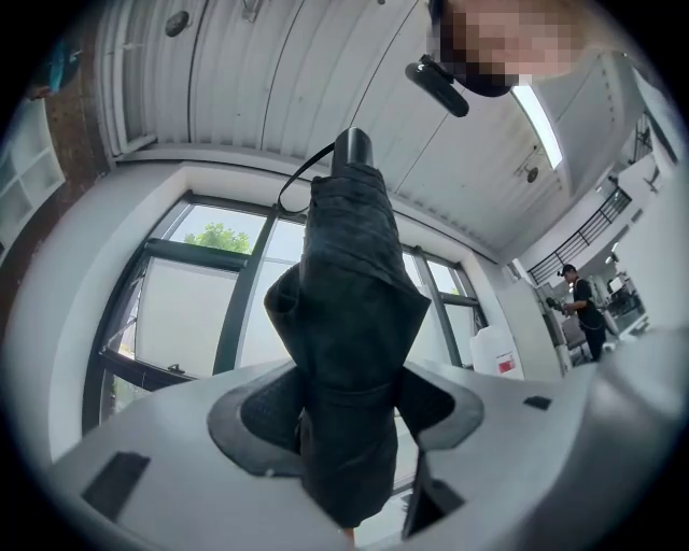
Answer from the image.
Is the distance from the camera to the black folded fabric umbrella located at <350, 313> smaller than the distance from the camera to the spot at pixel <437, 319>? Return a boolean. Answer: true
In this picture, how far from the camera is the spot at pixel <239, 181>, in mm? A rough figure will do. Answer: That's 1138 mm.
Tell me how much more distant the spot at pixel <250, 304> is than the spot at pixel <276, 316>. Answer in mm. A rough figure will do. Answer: The spot at pixel <250, 304> is farther by 806 mm.
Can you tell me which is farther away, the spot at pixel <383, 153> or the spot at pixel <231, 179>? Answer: The spot at pixel <383, 153> is further away.
